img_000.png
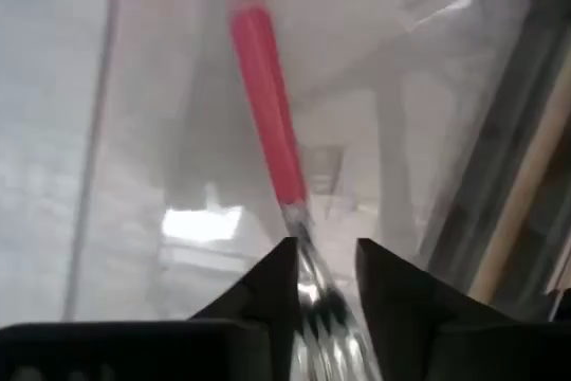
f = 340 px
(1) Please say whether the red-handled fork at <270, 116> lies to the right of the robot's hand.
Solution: no
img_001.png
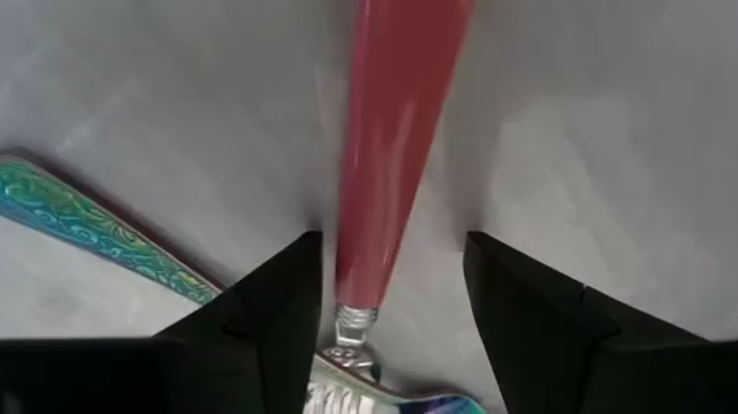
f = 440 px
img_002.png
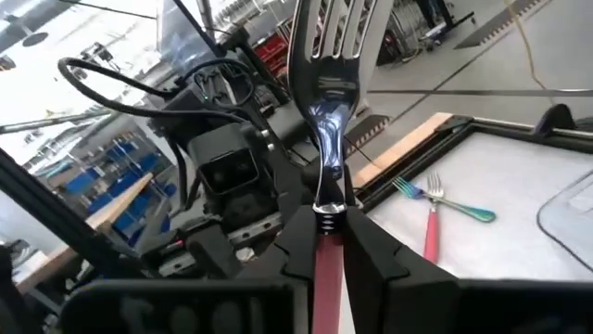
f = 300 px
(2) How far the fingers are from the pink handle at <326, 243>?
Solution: About 12 mm straight-line.
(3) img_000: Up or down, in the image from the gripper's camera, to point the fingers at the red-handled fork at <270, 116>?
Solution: Direction: up.
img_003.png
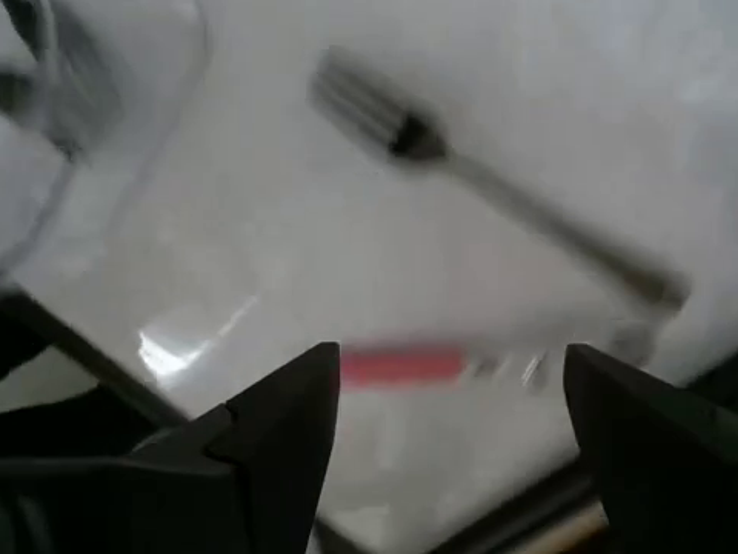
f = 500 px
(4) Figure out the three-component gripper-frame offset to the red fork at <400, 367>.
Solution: Move the gripper 15 mm left, 80 mm down and 135 mm forward.
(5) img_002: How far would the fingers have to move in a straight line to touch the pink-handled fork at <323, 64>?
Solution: 55 mm from the fingertips.
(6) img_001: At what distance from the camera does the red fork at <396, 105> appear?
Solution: Close to 86 mm.
